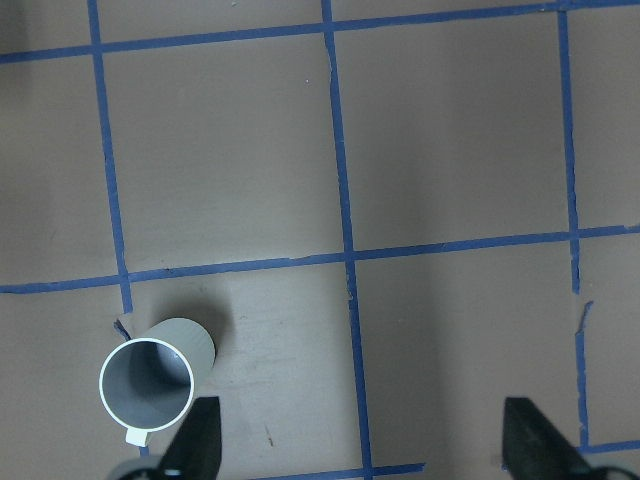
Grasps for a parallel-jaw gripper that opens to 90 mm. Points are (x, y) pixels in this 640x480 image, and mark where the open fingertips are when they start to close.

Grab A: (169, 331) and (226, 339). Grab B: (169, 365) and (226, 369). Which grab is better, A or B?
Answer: B

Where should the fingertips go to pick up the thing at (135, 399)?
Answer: [[131, 326], [205, 389]]

